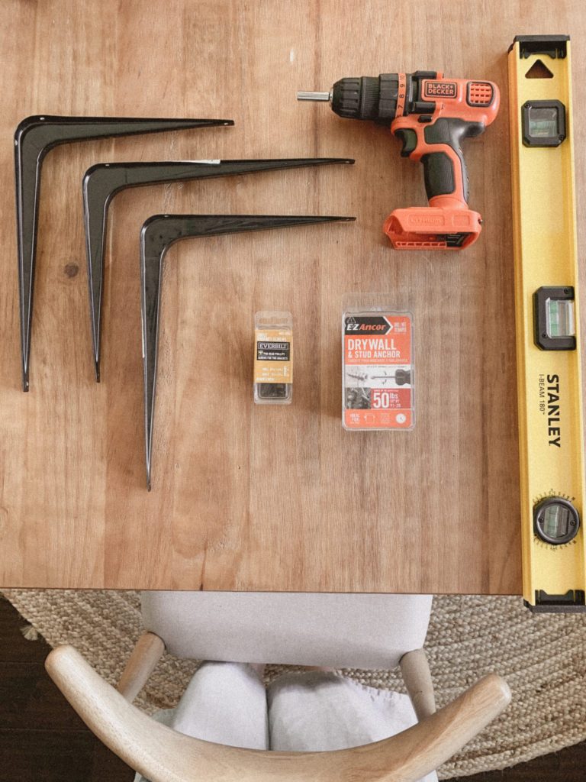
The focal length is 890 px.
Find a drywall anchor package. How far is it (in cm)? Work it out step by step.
Location: (377, 367)
Opposite edges: (375, 305), (380, 428)
Size in the image = √((380 − 375)² + (428 − 305)²) = 123 px
Real size ≈ 13.4 cm
Distance from the camera = focal length × real size / size in the image = 890 × 13.4 / 123 = 97.0 cm
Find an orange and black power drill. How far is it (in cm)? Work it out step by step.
Location: (426, 142)
Opposite edges: (398, 73), (461, 247)
Size in the image = √((461 − 398)² + (247 − 73)²) = 185 px
Real size ≈ 20.0 cm
Distance from the camera = focal length × real size / size in the image = 890 × 20.0 / 185 = 96.2 cm
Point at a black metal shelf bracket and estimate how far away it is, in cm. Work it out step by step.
Location: (30, 182)
Opposite edges: (24, 389), (94, 119)
Size in the image = √((94 − 24)² + (389 − 119)²) = 279 px
Real size ≈ 31.4 cm
Distance from the camera = focal length × real size / size in the image = 890 × 31.4 / 279 = 100.2 cm
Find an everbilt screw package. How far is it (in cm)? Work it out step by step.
Location: (273, 358)
Opposite edges: (272, 403), (273, 312)
Size in the image = √((273 − 272)² + (403 − 312)²) = 91 px
Real size ≈ 10.1 cm
Distance from the camera = focal length × real size / size in the image = 890 × 10.1 / 91 = 98.8 cm
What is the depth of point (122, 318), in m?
0.999
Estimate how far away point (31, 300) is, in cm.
100.0
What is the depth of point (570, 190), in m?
0.969
